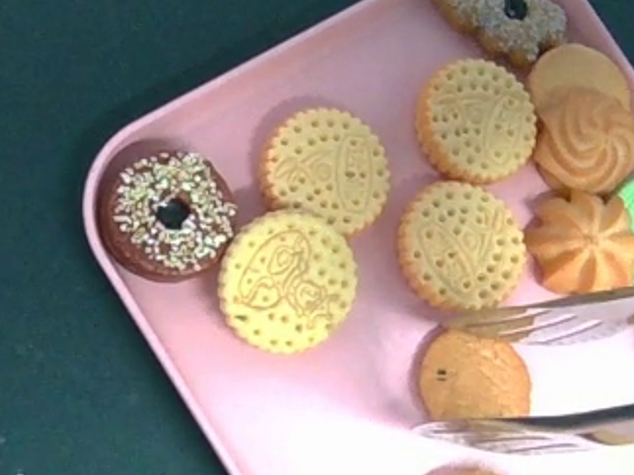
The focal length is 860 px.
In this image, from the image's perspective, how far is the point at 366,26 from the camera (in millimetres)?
328

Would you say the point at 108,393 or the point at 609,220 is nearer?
the point at 108,393

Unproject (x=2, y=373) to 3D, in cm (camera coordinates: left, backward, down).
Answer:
(10.0, -26.1, 4.4)

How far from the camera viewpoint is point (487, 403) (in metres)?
0.31

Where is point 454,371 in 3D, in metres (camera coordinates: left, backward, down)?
(-0.046, -0.305, 0.046)

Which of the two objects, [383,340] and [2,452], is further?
[383,340]

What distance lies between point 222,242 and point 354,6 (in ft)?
0.34

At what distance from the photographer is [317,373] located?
0.963 feet

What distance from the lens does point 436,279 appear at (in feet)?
1.00

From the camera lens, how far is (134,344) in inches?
10.91

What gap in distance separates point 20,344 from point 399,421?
5.15 inches

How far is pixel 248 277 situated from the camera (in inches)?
10.87

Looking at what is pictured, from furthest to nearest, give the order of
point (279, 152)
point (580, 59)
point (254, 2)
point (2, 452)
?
point (580, 59) → point (254, 2) → point (279, 152) → point (2, 452)

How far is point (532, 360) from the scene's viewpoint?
1.060 ft

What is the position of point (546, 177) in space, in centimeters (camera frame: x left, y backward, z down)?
(-8.5, -33.8, -2.3)

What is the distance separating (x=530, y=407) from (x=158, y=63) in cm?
17.9

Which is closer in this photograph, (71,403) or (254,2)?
(71,403)

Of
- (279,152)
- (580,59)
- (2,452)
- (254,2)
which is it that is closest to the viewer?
(2,452)

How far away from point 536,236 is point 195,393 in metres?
0.14

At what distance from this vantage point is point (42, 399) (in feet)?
0.86

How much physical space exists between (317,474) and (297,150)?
109mm

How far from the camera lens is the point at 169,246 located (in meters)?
0.27

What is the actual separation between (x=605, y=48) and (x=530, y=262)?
92 millimetres
